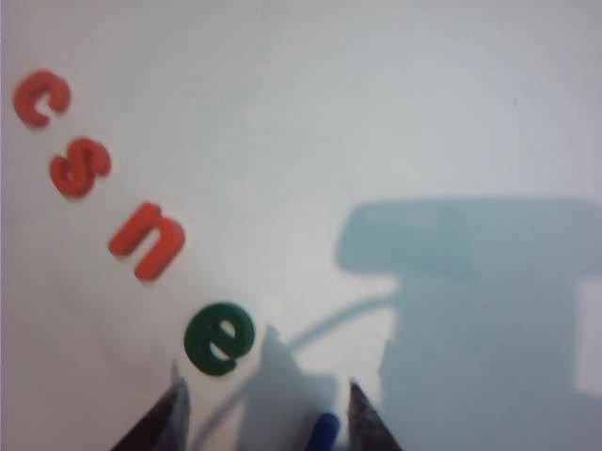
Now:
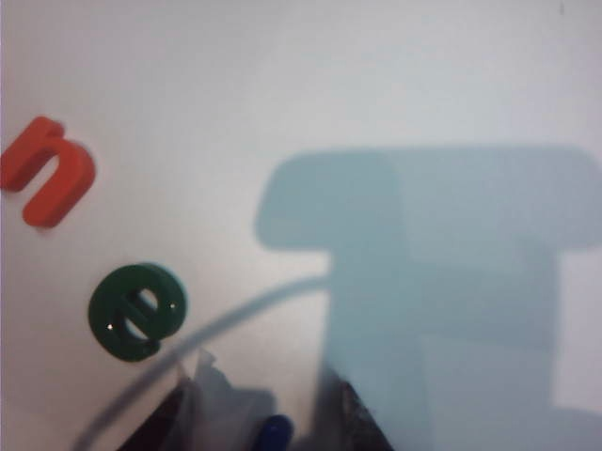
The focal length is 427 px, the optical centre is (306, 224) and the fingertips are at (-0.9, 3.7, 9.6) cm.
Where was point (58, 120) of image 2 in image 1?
[157, 203]
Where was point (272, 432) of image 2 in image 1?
[325, 426]
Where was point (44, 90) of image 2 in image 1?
[146, 182]
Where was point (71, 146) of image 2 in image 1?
[167, 220]
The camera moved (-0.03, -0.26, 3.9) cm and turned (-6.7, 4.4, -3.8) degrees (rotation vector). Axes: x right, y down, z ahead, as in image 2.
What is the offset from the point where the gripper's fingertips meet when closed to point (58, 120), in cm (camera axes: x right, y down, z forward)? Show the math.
Match in image 1: (157, 203)
Lens distortion: small
With the camera's turn undone = (157, 203) rotated by (6.7, -4.4, 3.8) degrees = (120, 140)
Shift in x = 120 - 58 = 62 px
Pixels from centre = 120 - 306 = -186 px
Depth = (focal length * move right - pixels from centre * move ahead) / shift = (427 * (-0.03) - (-186) * 3.9) / 62 = (-12.81 - (-725.4)) / 62 = 712.59 / 62 = 11.5 cm
Right of the camera = (x - centre x) * depth / focal length = (58 - 306) * 11.5 / 427 = -6.7 cm
Down from the camera = (y - centre y) * depth / focal length = (120 - 224) * 11.5 / 427 = -2.8 cm
From the fingertips = (right, down, depth) - fingertips = (-6.7, -2.8, 11.5) - (-0.9, 3.7, 9.6) = (-5.8, -6.5, 1.9) cm
Would closing now pinch that exact spot? no
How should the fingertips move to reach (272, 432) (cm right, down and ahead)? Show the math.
Match in image 1: (325, 426)
Lens distortion: small
With the camera's turn undone = (325, 426) rotated by (6.7, -4.4, 3.8) degrees = (281, 368)
Shift in y = 368 - 432 = -64 px
Pixels from centre = 368 - 224 = 144 px
Depth = (focal length * move down - pixels from centre * move ahead) / shift = (427 * (-0.26) - 144 * 3.9) / (-64) = (-111.02 - 561.6) / (-64) = -672.62 / (-64) = 10.5 cm
Right of the camera = (x - centre x) * depth / focal length = (272 - 306) * 10.5 / 427 = -0.8 cm
Down from the camera = (y - centre y) * depth / focal length = (432 - 224) * 10.5 / 427 = 5.1 cm
From the fingertips = (right, down, depth) - fingertips = (-0.8, 5.1, 10.5) - (-0.9, 3.7, 9.6) = (0.1, 1.4, 0.9) cm
Would closing now pinch that exact spot? maybe
